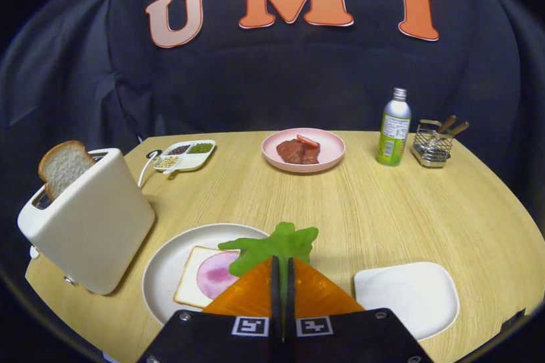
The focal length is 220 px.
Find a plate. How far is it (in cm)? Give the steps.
Pixel: (333, 147)
Endpoints: (261, 150), (344, 150)
Span in the image = 344 − 261 = 83 px
Actual span ≈ 20.7 cm
Depth = focal length × actual span ÷ span in the image = 220 × 20.7 ÷ 83 = 54.9 cm
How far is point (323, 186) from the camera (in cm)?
42.4
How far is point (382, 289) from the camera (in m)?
0.20
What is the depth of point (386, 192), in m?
0.39
